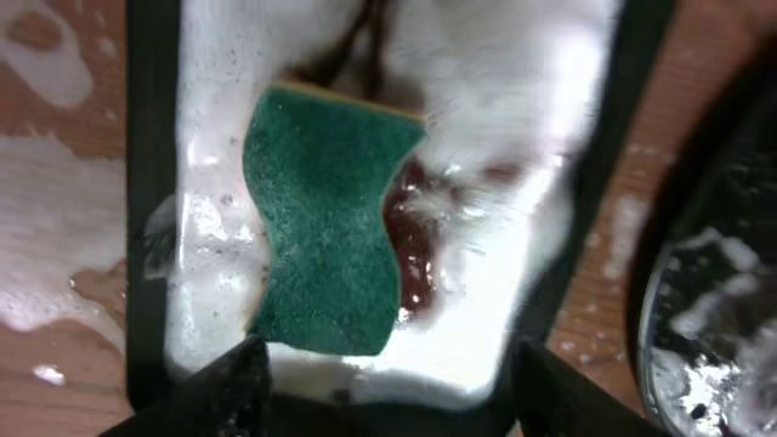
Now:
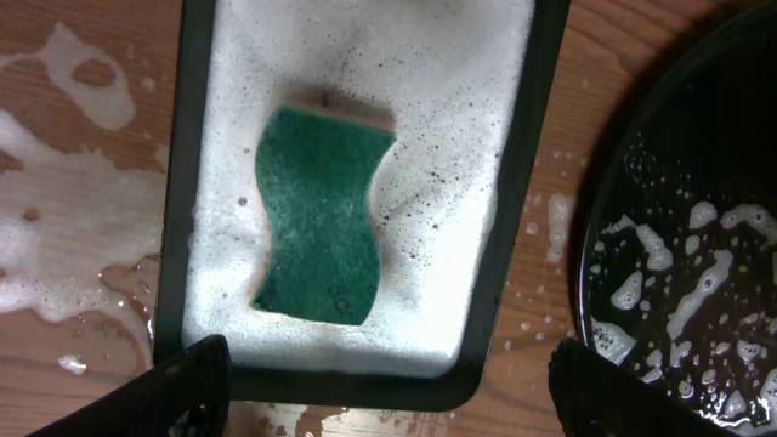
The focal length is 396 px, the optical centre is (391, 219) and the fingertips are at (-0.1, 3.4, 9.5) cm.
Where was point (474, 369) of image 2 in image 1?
[506, 405]
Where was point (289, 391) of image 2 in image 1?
[291, 423]
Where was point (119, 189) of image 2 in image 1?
[83, 183]
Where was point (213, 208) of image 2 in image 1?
[193, 210]
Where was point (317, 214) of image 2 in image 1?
[323, 230]
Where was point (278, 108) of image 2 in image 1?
[268, 89]
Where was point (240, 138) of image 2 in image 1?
[225, 125]
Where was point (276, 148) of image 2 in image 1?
[268, 145]
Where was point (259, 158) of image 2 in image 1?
[247, 157]
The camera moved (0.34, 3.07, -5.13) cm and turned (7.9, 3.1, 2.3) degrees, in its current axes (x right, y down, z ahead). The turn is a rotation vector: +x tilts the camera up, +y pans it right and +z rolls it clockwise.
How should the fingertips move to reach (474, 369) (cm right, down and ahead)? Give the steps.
In image 1: (506, 405)
Lens distortion: small
With the camera's turn undone = (506, 405) rotated by (-7.9, -3.1, -2.3) degrees = (500, 468)
Shift in y = 468 - 369 = 99 px
Pixels from centre = 468 - 219 = 249 px
Depth = (focal length * move down - pixels from centre * move ahead) / shift = (396 * 3.07 - 249 * (-5.13)) / 99 = (1215.72 - (-1277.37)) / 99 = 2493.09 / 99 = 25.2 cm
Right of the camera = (x - centre x) * depth / focal length = (474 - 391) * 25.2 / 396 = 5.3 cm
Down from the camera = (y - centre y) * depth / focal length = (369 - 219) * 25.2 / 396 = 9.5 cm
From the fingertips = (right, down, depth) - fingertips = (5.3, 9.5, 25.2) - (-0.1, 3.4, 9.5) = (5.4, 6.1, 15.7) cm
Would closing now pinch that exact spot? no
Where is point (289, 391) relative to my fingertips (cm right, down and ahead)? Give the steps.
In image 1: (291, 423)
Lens distortion: small
With the camera's turn undone = (291, 423) rotated by (-7.9, -3.1, -2.3) degrees = (268, 507)
Shift in y = 507 - 391 = 116 px
Pixels from centre = 507 - 219 = 288 px
Depth = (focal length * move down - pixels from centre * move ahead) / shift = (396 * 3.07 - 288 * (-5.13)) / 116 = (1215.72 - (-1477.44)) / 116 = 2693.16 / 116 = 23.2 cm
Right of the camera = (x - centre x) * depth / focal length = (289 - 391) * 23.2 / 396 = -6.0 cm
Down from the camera = (y - centre y) * depth / focal length = (391 - 219) * 23.2 / 396 = 10.1 cm
From the fingertips = (right, down, depth) - fingertips = (-6.0, 10.1, 23.2) - (-0.1, 3.4, 9.5) = (-5.9, 6.7, 13.7) cm
Would closing now pinch that exact spot? no
